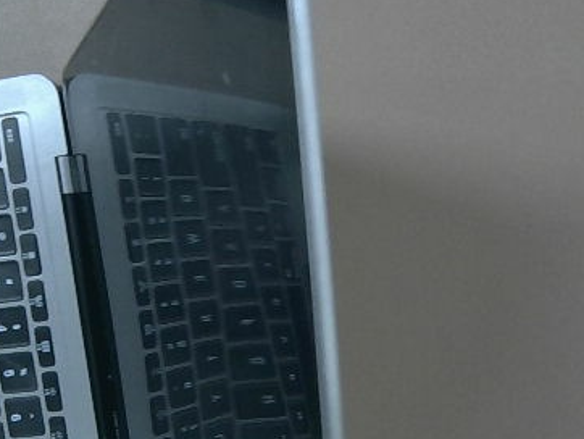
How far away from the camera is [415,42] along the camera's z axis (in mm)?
308

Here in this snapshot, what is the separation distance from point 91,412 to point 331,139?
0.152 m

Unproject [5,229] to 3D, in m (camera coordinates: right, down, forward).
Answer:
(-0.120, 0.004, 0.310)

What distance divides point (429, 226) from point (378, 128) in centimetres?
4.5

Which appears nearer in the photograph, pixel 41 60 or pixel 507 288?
pixel 507 288

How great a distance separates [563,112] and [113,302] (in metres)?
0.196

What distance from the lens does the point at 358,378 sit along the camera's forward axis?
311 millimetres

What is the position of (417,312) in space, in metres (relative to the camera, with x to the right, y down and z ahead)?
(0.051, 0.038, 0.307)

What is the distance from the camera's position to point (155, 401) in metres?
0.314

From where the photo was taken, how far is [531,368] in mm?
300

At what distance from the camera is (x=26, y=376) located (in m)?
0.313

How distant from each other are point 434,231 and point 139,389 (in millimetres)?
141

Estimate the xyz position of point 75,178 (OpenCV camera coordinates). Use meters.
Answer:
(-0.089, -0.017, 0.305)

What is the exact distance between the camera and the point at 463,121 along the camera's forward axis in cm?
30.5

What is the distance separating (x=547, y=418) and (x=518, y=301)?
49 millimetres

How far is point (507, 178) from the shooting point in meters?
0.302

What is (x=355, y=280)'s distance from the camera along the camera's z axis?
31.1 cm

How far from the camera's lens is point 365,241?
312mm

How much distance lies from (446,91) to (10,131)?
0.581 feet

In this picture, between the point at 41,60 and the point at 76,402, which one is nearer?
the point at 76,402
